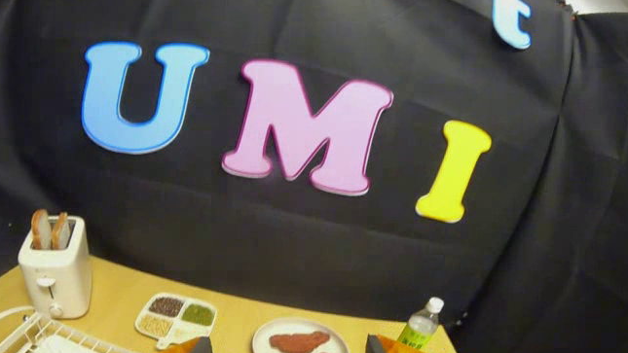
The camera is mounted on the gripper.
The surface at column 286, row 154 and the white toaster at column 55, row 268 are five hundred fifty-seven millimetres apart.
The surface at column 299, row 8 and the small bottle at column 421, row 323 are eight hundred eighteen millimetres apart.
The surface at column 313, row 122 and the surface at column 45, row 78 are seven hundred fifty millimetres apart.
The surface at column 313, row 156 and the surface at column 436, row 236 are four hundred twenty-six millimetres apart.
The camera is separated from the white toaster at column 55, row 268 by three hundred ninety-nine millimetres.
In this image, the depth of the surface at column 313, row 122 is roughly seven hundred twenty millimetres.
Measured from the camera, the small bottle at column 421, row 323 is five hundred four millimetres away.
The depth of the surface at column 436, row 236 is eight hundred twenty-two millimetres.
